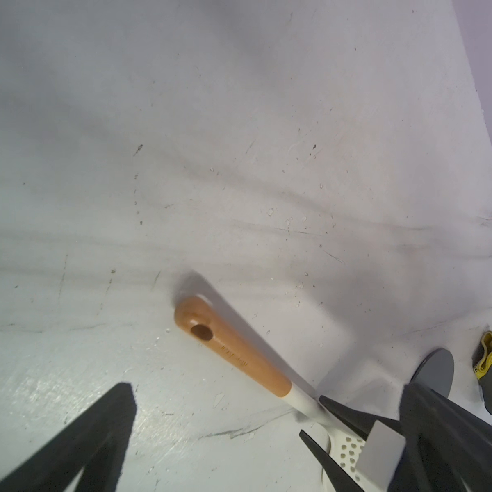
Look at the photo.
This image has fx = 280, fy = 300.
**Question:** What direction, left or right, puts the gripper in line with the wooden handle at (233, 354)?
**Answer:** Left.

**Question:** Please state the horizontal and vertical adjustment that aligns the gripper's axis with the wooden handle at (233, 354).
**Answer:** Left 2.8 cm and down 7.4 cm.

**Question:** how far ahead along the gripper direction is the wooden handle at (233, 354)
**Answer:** About 8.6 cm.

